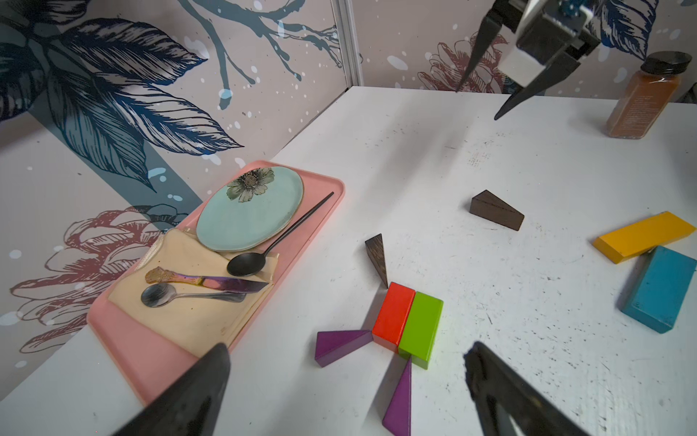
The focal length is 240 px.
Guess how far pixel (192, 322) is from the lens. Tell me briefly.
The picture puts pixel (192, 322) at a depth of 322 millimetres.
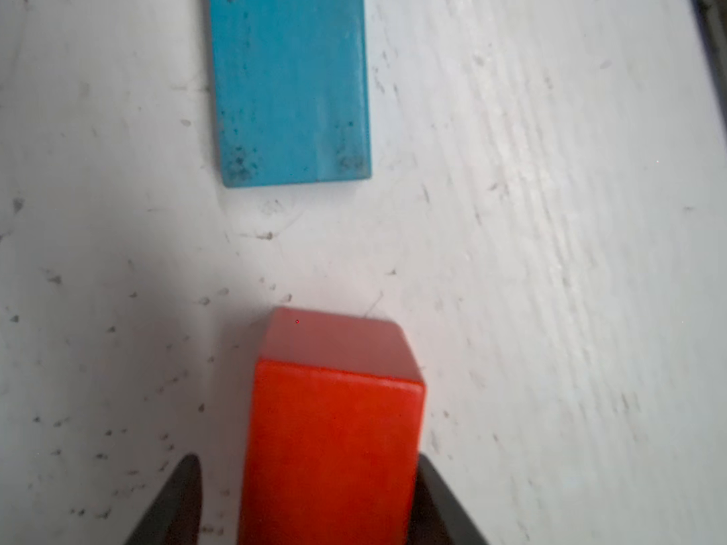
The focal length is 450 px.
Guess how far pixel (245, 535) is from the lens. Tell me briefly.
The picture puts pixel (245, 535) at a depth of 83 millimetres.
